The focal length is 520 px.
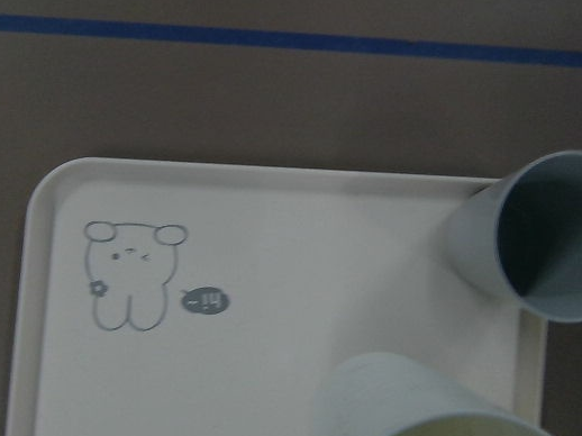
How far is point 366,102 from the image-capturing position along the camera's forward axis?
0.326m

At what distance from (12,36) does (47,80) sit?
3.4cm

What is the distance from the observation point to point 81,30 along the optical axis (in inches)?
12.42

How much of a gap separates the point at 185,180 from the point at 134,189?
0.102ft

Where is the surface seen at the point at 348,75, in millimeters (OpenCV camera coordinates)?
(36, -88, 326)

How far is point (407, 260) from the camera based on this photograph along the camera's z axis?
0.320m

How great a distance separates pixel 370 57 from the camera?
328mm

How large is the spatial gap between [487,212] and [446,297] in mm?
83

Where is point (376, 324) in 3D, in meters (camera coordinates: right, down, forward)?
(0.052, 0.064, 0.317)

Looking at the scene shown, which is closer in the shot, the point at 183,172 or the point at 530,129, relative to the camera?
the point at 183,172

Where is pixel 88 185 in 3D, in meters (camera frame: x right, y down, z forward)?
(-0.120, -0.019, 0.308)

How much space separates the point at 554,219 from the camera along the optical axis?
0.304 meters

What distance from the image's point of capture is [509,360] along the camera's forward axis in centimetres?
32.0

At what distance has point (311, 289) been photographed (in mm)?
315

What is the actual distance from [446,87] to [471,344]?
159 millimetres

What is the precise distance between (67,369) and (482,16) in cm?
33.2

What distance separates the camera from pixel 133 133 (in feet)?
1.031

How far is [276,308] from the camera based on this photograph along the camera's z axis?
0.313 m

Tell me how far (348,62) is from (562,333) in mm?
214

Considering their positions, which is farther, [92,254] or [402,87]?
[402,87]
